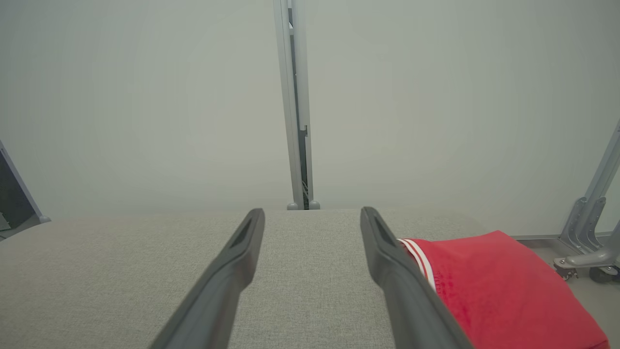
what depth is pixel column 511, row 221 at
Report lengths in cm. 82.8 cm
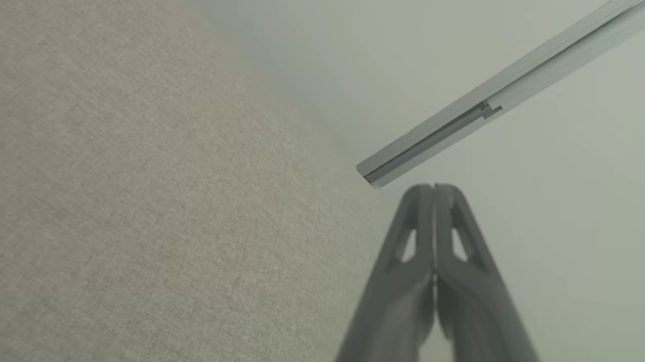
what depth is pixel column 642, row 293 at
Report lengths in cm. 94.2 cm
